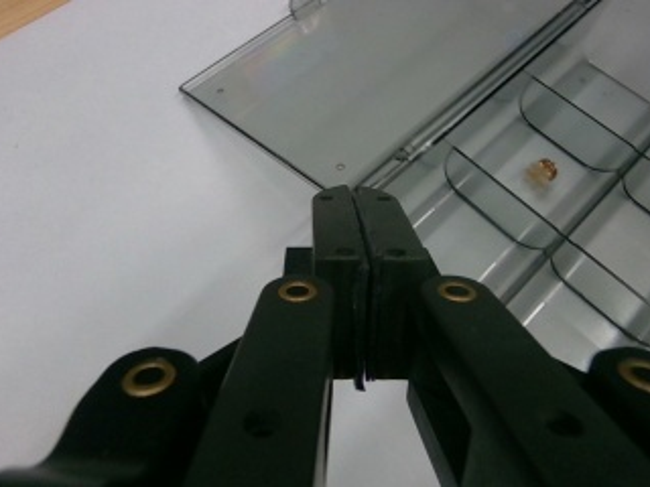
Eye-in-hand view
Of the two, the spot at (122,163) and the spot at (271,325), the one nearest the camera is the spot at (271,325).
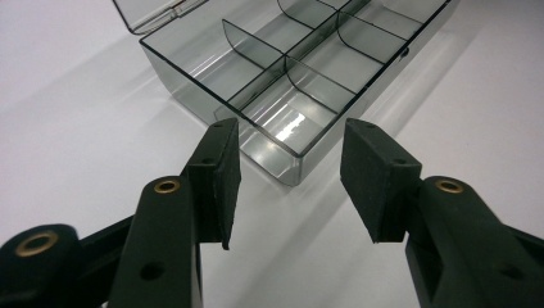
Of the two, the spot at (86,227) and the spot at (172,198), the one nearest the camera is the spot at (172,198).
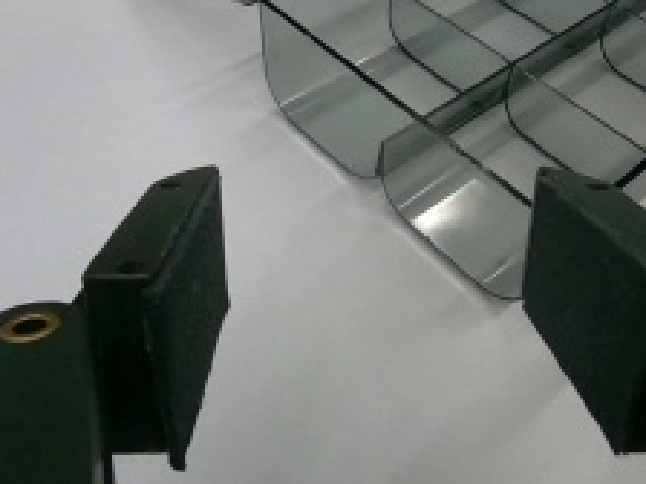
Of the two, the spot at (50,116) and the spot at (624,237), the one nearest the camera is the spot at (624,237).
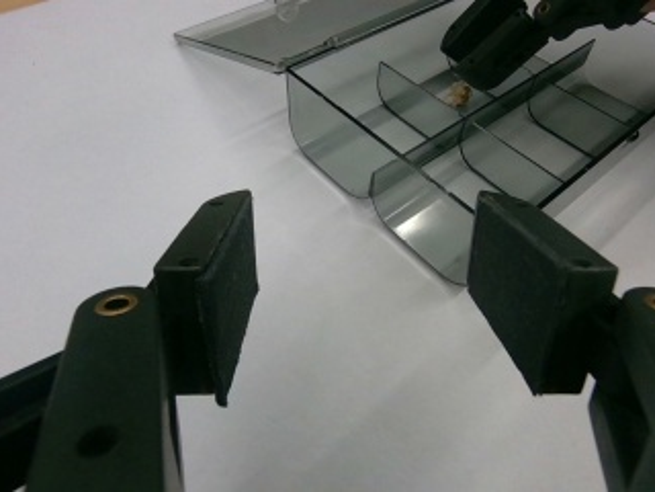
Of the two, the spot at (80,27) and the spot at (408,119), the one nearest the camera is the spot at (408,119).
